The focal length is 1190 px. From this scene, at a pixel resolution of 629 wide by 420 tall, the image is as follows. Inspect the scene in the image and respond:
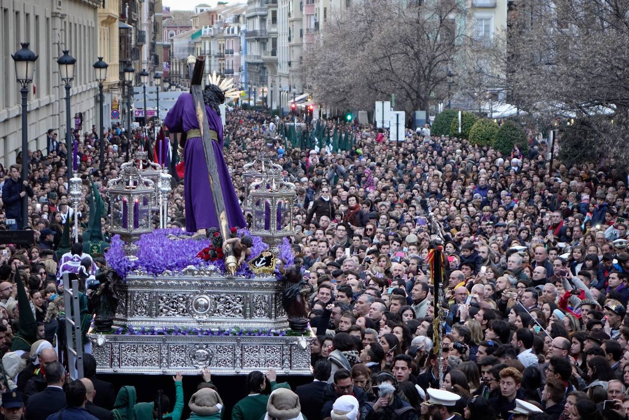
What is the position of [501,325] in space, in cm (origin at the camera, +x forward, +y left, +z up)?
(1145, -180, -111)

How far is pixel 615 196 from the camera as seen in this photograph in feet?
84.1

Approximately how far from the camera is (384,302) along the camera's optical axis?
13.6 meters

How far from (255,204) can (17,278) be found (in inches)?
106

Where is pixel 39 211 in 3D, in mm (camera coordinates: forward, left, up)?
(21484, 4957, -29)

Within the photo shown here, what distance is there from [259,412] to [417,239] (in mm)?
9844

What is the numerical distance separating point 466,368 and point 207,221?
4.00 meters

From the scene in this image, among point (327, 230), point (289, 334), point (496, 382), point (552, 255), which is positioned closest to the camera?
point (496, 382)

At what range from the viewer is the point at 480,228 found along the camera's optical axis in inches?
865

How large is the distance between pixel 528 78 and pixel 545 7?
10.2 m

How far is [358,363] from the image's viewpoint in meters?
10.3

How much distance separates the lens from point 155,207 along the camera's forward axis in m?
14.0

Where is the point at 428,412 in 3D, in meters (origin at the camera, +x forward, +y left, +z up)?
(8.75, -0.84, -1.49)

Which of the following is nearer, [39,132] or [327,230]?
[327,230]

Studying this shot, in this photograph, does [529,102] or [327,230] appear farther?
[529,102]

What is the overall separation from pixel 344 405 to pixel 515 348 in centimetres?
303

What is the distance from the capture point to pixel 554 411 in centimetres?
925

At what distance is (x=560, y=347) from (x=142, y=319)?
12.9 feet

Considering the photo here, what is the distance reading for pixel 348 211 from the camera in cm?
2362

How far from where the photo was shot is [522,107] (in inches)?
1299

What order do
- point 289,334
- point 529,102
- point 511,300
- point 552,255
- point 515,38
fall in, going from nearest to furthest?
point 289,334 < point 511,300 < point 552,255 < point 529,102 < point 515,38

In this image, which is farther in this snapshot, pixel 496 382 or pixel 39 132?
pixel 39 132

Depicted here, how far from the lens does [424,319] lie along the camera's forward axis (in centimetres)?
1242
